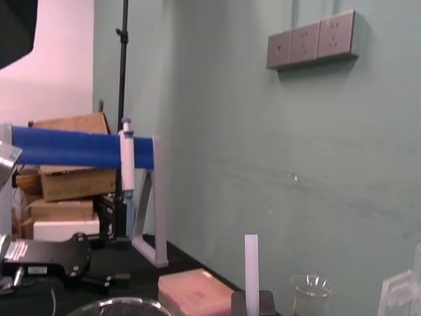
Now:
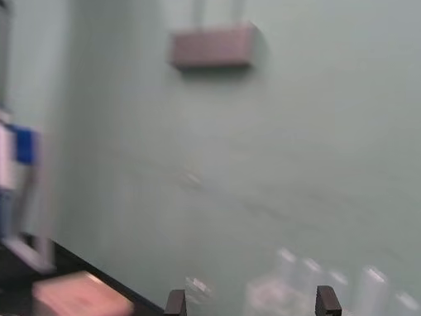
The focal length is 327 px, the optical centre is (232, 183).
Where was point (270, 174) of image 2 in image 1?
[380, 169]
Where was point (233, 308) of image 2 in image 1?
[343, 315]
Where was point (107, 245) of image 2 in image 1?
[211, 247]
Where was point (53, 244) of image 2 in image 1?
[166, 243]
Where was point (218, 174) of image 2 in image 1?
[322, 173]
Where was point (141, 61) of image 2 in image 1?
[239, 68]
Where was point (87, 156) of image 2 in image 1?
[192, 164]
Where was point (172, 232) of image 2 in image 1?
[274, 234]
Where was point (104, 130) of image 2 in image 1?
[207, 138]
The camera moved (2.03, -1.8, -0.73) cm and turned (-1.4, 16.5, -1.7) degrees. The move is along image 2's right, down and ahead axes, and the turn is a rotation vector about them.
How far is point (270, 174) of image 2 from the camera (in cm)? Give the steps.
Same point in image 1: (380, 169)
Lens distortion: small
Corrected for the turn = (380, 169) rotated by (1.4, -16.5, 1.7) degrees = (278, 165)
Parallax in y = 165 - 174 = -9 px, too small to triangulate
Depth: about 74.7 cm
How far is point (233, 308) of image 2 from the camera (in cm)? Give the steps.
Same point in image 1: (343, 315)
Lens distortion: small
Corrected for the turn = (343, 315) rotated by (1.4, -16.5, 1.7) degrees = (241, 301)
Parallax in x = 241 - 233 = 8 px, too small to triangulate
Depth: about 81.3 cm
